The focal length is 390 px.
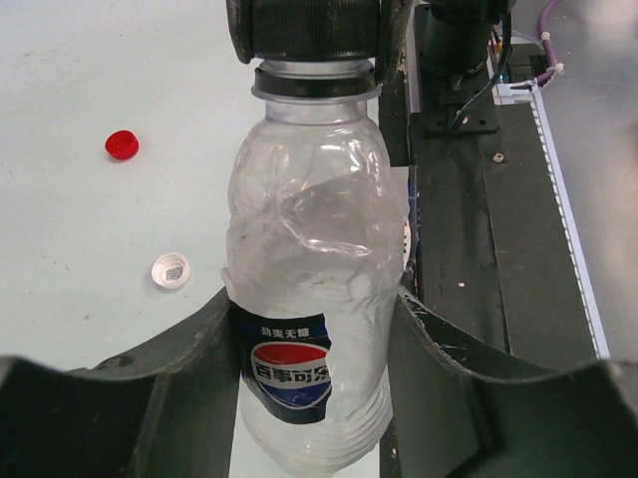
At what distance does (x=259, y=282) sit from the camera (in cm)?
10.4

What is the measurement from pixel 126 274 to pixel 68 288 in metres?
0.05

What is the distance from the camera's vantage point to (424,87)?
1.314 ft

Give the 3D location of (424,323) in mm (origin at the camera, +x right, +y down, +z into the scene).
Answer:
(27, 21, 102)

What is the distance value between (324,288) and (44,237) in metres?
0.38

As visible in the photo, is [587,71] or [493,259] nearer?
[493,259]

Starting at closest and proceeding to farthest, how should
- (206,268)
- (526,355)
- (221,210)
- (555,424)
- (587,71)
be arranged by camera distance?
(555,424) → (526,355) → (206,268) → (221,210) → (587,71)

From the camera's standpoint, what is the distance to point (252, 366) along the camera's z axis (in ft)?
0.39

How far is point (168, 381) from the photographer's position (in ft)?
0.22

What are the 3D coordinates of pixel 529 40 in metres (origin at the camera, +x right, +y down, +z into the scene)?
(0.228, -0.222, 0.424)

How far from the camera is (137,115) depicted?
438 mm

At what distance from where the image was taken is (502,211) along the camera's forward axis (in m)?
0.33

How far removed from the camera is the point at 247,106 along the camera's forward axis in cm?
42.6

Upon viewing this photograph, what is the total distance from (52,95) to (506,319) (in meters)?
0.55

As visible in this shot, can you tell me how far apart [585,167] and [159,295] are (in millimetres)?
392

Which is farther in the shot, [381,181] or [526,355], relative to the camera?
[526,355]

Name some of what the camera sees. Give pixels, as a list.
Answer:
- clear bottle (309, 198)

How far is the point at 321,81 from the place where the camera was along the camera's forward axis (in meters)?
0.09
